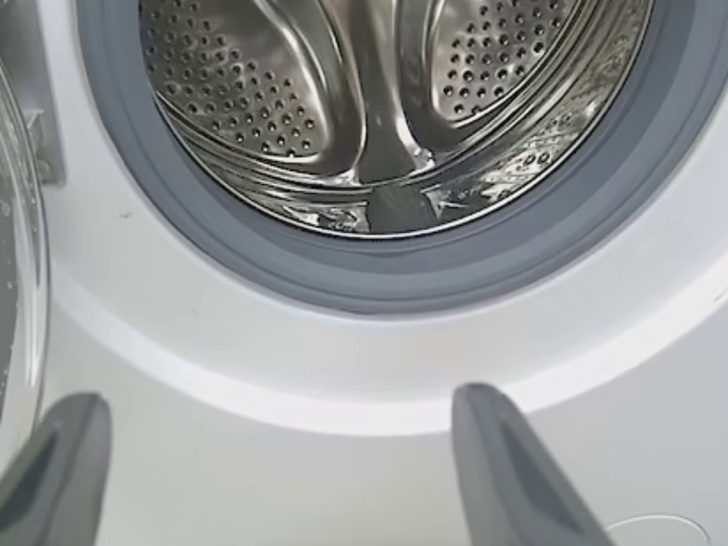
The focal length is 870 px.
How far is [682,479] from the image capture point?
606mm

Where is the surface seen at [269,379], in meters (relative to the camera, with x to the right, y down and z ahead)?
(-0.061, 0.068, 0.546)

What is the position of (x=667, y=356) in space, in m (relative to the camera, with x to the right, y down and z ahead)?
(0.188, 0.053, 0.547)

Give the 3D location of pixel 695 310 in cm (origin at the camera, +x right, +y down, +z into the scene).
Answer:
(20.1, 2.4, 53.9)

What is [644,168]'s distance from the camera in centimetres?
50.6

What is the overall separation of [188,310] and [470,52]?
18.72 inches

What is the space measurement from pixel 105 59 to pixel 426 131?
0.493m

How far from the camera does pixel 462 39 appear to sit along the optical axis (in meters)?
0.868

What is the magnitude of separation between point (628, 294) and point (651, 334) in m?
0.031

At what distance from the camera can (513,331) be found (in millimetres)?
548

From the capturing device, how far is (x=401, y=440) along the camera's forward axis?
560 millimetres

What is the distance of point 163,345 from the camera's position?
0.527 metres

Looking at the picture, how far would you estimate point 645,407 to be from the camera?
56.8cm

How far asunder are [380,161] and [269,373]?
399mm

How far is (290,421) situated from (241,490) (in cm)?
6.7

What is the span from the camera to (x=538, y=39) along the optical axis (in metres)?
0.869

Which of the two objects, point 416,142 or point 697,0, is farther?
point 416,142

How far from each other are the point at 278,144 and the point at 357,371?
1.233 feet

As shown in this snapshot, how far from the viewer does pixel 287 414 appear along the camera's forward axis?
0.548 metres
